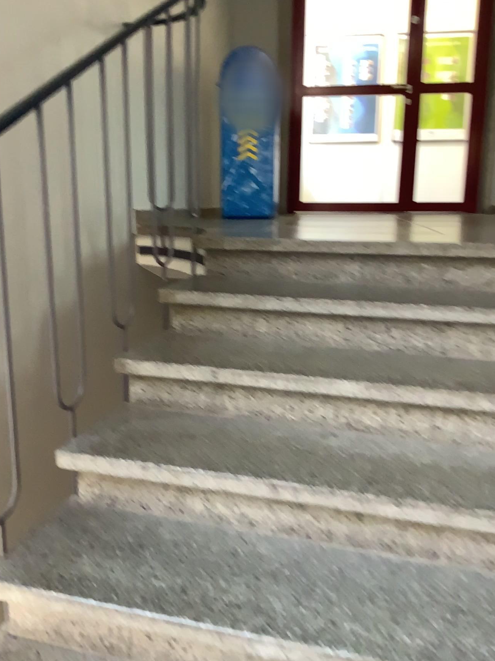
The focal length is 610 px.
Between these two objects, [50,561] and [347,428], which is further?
[347,428]

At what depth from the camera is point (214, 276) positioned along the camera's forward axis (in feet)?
7.52

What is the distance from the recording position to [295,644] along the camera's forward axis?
116 cm

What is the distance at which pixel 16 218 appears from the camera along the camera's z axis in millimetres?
1982

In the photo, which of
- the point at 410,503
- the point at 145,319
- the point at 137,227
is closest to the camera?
the point at 410,503

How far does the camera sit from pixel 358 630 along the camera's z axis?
1.17 metres

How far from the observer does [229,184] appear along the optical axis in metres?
4.28

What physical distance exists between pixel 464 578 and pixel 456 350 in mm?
682

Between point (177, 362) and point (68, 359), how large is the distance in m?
0.67

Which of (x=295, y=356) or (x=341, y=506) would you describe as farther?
(x=295, y=356)

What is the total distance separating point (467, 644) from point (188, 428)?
2.84 feet

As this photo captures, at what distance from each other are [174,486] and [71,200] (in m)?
1.13

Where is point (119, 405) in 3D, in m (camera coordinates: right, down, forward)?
(-0.40, 0.24, 1.93)

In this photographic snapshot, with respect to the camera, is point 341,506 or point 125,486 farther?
point 125,486

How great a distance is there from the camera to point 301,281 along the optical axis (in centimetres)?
218

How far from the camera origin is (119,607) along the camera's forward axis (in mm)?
1241

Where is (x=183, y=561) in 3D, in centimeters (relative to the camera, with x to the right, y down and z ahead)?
(-15, 52, 138)

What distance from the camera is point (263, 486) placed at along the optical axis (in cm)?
143

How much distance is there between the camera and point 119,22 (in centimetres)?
269

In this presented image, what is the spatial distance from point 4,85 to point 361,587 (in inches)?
66.7

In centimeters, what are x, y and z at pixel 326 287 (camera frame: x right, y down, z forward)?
(27, -15, 211)

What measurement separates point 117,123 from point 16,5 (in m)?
0.86

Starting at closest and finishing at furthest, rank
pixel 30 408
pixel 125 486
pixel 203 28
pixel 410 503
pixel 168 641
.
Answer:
pixel 168 641 < pixel 410 503 < pixel 125 486 < pixel 30 408 < pixel 203 28
